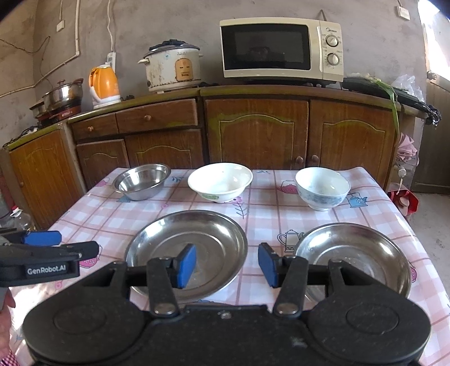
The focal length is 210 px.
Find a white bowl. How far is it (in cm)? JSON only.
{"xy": [220, 180], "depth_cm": 55.3}
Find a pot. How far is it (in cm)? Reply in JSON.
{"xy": [63, 94], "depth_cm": 87.0}
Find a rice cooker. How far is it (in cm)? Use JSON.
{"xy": [171, 69], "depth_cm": 79.2}
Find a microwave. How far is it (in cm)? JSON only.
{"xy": [281, 48], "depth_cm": 61.1}
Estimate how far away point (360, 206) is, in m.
0.429
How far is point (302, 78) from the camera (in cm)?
66.9
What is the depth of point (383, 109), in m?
0.561
